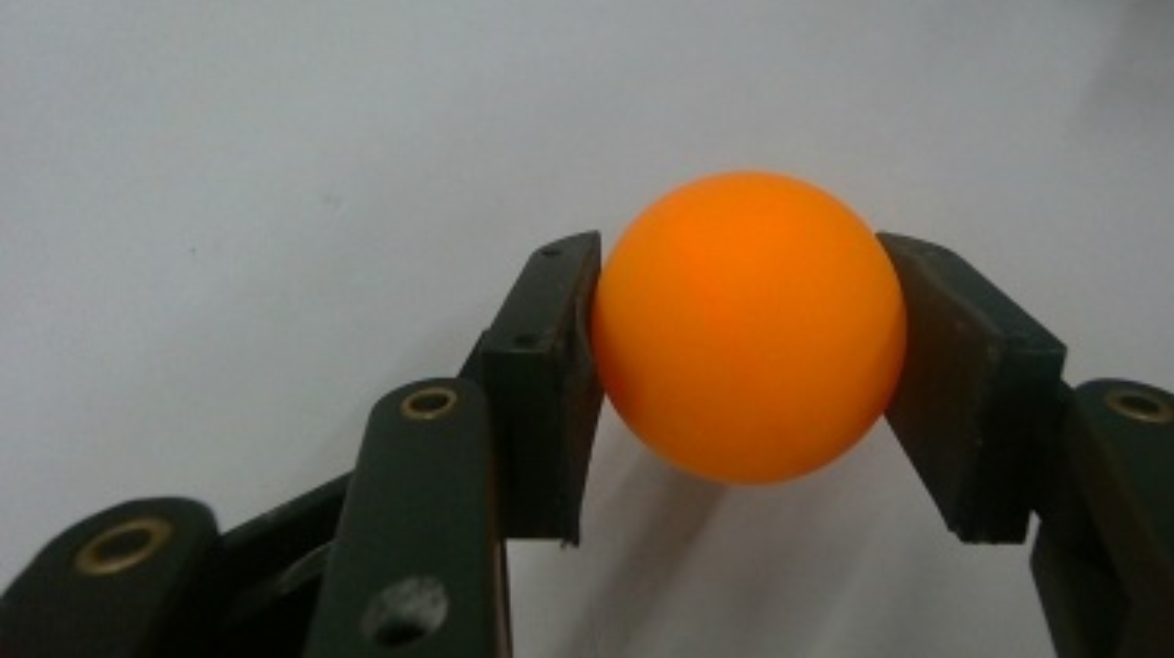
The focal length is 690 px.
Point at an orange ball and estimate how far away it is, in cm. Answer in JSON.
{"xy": [747, 303], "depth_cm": 8.0}
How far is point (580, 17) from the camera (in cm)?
18.7
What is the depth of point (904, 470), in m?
0.127
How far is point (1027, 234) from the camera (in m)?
0.155
